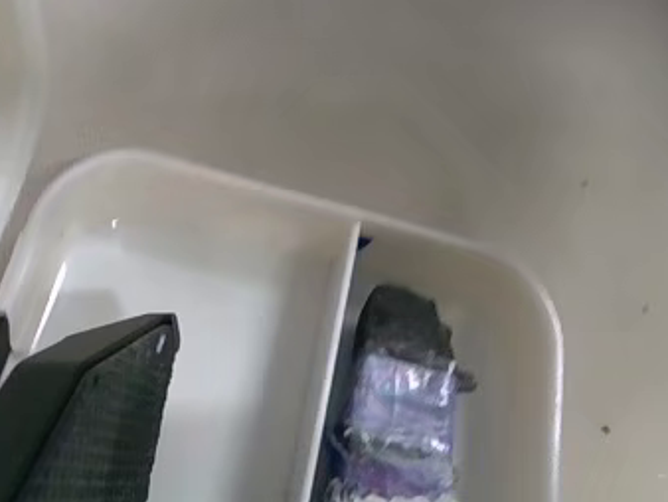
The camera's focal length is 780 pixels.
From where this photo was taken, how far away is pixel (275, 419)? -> About 132 millimetres
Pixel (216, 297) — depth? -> About 136 millimetres
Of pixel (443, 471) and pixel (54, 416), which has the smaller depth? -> Pixel (54, 416)
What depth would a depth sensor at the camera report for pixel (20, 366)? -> About 76 millimetres
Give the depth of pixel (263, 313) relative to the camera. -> About 138 millimetres
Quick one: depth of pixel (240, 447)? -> About 128 millimetres
